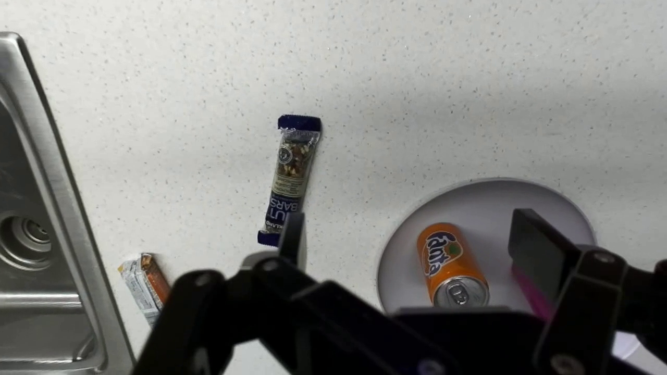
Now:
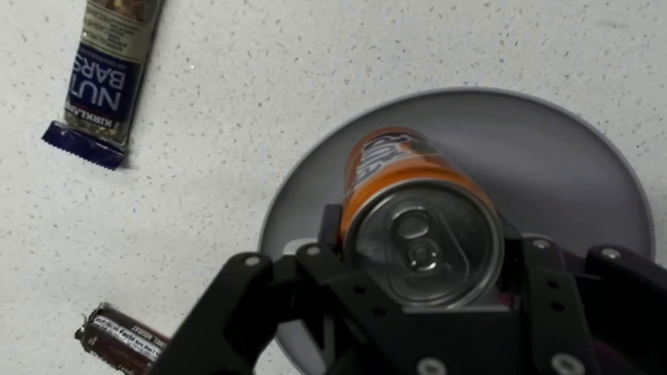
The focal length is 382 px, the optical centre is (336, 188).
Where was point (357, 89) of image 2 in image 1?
[419, 186]
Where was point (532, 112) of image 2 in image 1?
[517, 182]
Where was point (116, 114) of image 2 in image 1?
hidden
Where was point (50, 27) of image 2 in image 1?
[250, 184]
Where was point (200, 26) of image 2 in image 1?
[331, 170]
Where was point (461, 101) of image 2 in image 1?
[477, 182]
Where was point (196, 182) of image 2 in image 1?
[334, 246]
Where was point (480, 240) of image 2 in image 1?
moved
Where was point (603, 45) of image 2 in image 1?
[549, 143]
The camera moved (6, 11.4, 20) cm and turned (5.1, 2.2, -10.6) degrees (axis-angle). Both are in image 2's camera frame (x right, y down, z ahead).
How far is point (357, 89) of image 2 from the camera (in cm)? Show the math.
Same point in image 1: (419, 186)
Lens distortion: small
Corrected for the turn = (419, 186) rotated by (-5.1, -2.2, 10.6) degrees = (400, 234)
Disparity in y = 234 - 89 = 145 px
Pixels from centre = 234 - 188 = 46 px
Depth = (focal length · move down - pixels from centre · move ahead) / disparity = (382 · 11.4 - 46 · 20) / 145 = (4354.8 - 920) / 145 = 3434.8 / 145 = 23.7 cm
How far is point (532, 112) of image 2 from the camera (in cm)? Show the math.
Same point in image 1: (517, 182)
Lens distortion: small
Corrected for the turn = (517, 182) rotated by (-5.1, -2.2, 10.6) degrees = (495, 247)
Disparity in y = 247 - 112 = 135 px
Pixels from centre = 247 - 188 = 59 px
Depth = (focal length · move down - pixels from centre · move ahead) / disparity = (382 · 11.4 - 59 · 20) / 135 = (4354.8 - 1180) / 135 = 3174.8 / 135 = 23.5 cm
